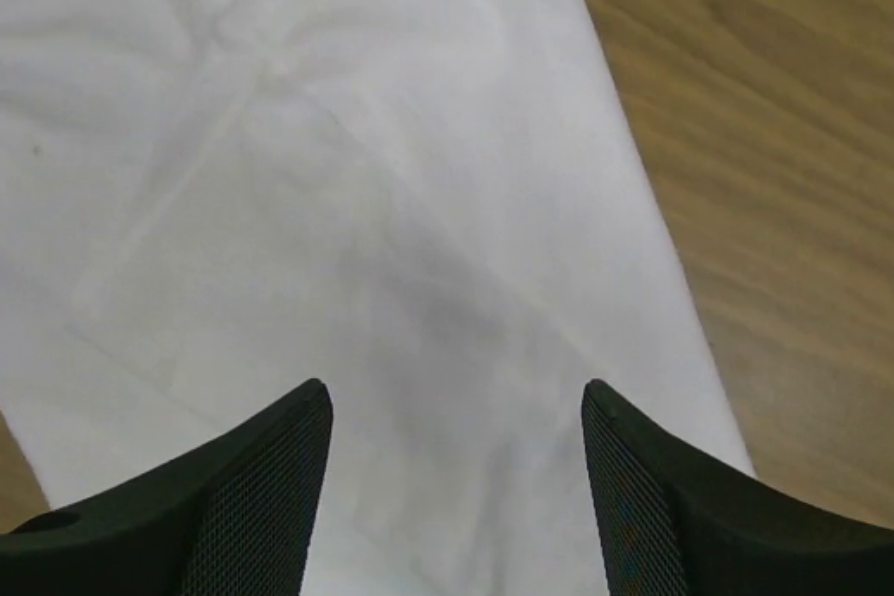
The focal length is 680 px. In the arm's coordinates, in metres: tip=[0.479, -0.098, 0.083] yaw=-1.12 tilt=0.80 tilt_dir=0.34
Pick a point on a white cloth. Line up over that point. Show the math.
White cloth: at (263, 140)
Where the gripper would land: (439, 355)
Gap right in the image ≈ -0.050 m
Gap up in the image ≈ 0.066 m
Image right, in the arm's axes = (cos(yaw), sin(yaw)) = (cos(-1.12), sin(-1.12)) = (0.436, -0.900)
Image up, in the arm's axes = (-sin(yaw), cos(yaw)) = (0.900, 0.436)
Move = gap right * image right + gap up * image up = -0.050 * (0.436, -0.900) + 0.066 * (0.900, 0.436) = (0.038, 0.074) m
Goal = tip + move = (0.479, -0.098) + (0.038, 0.074) = (0.517, -0.024) m
Distance to move = sqrt(0.038^2 + 0.074^2) = 0.083 m
Lined up before the move (within 0.02 m)? 0.083 >= 0.02, so no
